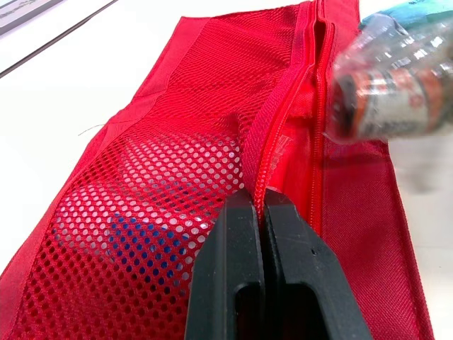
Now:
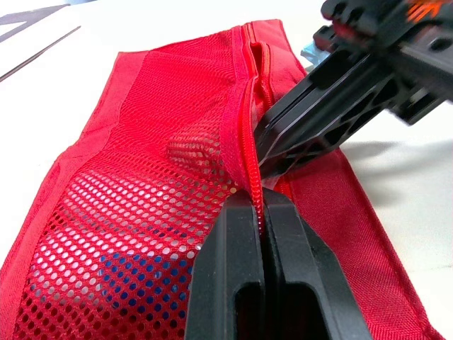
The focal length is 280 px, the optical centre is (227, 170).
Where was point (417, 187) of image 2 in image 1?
out of view
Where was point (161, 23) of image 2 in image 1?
out of view
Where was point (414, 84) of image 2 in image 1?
out of view
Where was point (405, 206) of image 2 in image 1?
out of view
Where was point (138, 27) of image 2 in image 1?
out of view
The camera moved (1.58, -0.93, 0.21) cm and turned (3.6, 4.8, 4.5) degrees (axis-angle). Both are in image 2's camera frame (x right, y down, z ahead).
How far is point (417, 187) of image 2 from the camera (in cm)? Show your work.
Match in image 1: out of view, so can't triangulate
Depth ≈ 13.5 cm
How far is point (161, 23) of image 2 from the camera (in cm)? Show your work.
Match in image 1: out of view, so can't triangulate
Depth ≈ 41.1 cm
